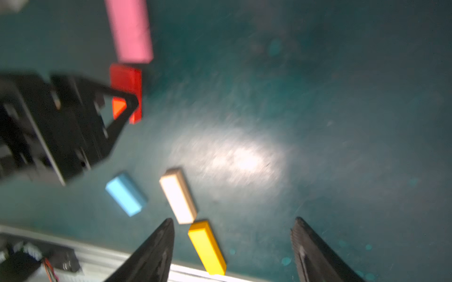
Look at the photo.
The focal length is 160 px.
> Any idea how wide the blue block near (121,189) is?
About 0.038m.
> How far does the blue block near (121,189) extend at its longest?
About 0.061m.
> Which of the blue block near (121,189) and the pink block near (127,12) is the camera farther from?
The blue block.
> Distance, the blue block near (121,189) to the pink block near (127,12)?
About 0.217m.
